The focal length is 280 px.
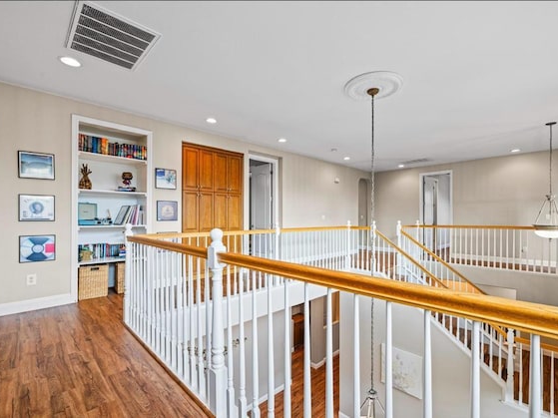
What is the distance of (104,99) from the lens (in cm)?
362

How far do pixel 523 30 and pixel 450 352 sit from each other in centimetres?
373

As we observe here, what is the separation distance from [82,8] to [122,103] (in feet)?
5.90

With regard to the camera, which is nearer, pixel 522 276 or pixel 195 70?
pixel 195 70

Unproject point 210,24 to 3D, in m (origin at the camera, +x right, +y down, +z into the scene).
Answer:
(-0.51, -1.37, 2.14)

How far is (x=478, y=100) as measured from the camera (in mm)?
3264

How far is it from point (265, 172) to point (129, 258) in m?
3.92

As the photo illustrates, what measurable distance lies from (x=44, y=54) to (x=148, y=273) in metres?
2.19

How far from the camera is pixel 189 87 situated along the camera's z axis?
3191 mm

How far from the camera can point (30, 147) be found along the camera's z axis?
338 cm

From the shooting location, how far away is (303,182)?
6675mm

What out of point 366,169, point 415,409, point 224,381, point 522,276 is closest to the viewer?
point 224,381

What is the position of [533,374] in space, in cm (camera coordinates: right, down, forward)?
(66, 43, 71)

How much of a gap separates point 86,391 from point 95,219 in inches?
105

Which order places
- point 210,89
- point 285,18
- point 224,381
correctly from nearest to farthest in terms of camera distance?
1. point 224,381
2. point 285,18
3. point 210,89

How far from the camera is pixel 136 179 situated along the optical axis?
4428mm

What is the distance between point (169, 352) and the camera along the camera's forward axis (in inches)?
85.6

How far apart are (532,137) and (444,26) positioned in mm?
4229

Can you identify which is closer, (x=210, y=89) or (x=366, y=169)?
(x=210, y=89)

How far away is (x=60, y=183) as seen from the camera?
3550mm

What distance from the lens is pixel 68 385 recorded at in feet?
6.46

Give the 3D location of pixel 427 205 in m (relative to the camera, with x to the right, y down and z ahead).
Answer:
(4.17, -0.11, 7.77)
